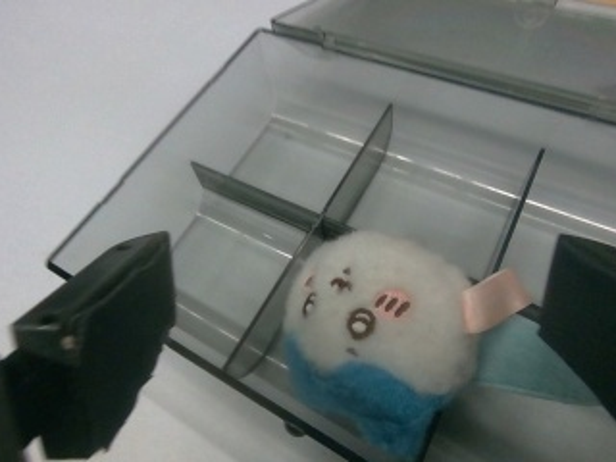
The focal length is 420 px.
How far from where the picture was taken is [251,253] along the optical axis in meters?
0.171

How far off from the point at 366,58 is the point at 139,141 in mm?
123

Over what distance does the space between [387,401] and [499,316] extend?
0.034 m

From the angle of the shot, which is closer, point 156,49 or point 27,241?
point 27,241

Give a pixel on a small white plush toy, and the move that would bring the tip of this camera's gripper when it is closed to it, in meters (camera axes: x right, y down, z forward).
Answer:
[380, 326], offset (0.007, 0.017, -0.008)

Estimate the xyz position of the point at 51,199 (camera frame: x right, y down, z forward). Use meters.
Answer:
(-0.124, -0.015, 0.203)

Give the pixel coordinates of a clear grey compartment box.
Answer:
[158, 174]

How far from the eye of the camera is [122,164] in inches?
8.20

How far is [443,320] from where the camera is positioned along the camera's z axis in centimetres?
10.1

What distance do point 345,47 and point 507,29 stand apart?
0.114m

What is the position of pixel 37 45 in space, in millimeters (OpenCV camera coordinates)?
(-176, -121, 273)

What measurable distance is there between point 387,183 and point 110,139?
145 mm

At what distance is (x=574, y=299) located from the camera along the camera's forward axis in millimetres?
80

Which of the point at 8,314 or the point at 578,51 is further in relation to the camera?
the point at 578,51

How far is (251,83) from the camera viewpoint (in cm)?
18.1

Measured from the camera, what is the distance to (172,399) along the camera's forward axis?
5.79 inches

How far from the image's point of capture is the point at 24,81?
0.255 metres

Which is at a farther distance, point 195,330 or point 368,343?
point 195,330

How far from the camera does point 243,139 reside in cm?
19.2
